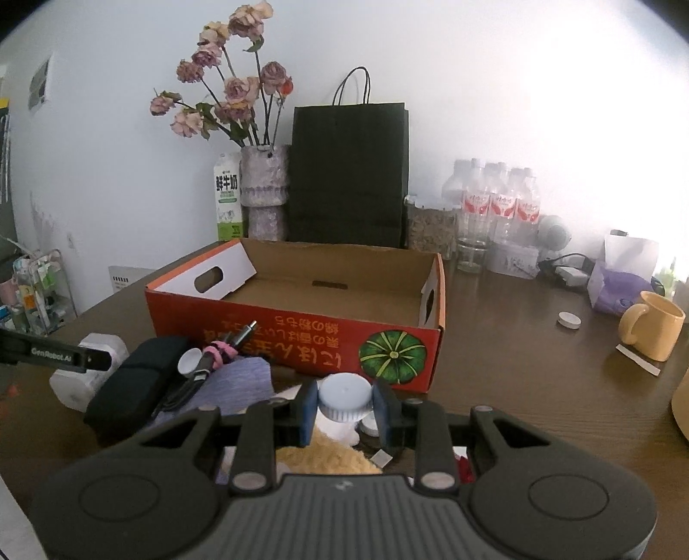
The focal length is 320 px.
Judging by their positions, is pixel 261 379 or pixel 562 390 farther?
pixel 562 390

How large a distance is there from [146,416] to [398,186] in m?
0.580

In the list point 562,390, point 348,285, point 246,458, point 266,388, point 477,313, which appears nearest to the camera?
point 246,458

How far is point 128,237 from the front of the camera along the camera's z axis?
1.038 m

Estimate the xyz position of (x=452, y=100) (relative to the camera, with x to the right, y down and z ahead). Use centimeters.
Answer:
(24.5, -48.0, 58.6)

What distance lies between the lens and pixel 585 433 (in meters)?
0.225

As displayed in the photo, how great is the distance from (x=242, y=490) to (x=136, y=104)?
1.287m

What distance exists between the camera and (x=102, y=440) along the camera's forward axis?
21.0cm

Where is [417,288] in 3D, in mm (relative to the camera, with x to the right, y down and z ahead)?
(111, -34, 483)

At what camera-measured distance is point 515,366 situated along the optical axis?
0.325 metres

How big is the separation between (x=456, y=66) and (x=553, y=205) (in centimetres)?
39.9

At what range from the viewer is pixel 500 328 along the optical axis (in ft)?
1.319

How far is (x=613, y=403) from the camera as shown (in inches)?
9.92

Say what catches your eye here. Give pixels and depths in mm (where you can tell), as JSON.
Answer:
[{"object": "black paper bag", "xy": [349, 172], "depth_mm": 627}, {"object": "yellow mug", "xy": [652, 329]}, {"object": "paper strip", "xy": [638, 360]}, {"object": "milk carton", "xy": [228, 196], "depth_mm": 745}, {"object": "orange box", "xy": [301, 318], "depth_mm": 281}, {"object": "light-blue bottle cap", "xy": [345, 398], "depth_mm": 127}]

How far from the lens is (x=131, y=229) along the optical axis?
101.4cm

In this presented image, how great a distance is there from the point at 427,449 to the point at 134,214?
1.293 m

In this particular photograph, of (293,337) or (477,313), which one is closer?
(293,337)

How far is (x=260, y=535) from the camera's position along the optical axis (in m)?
0.041
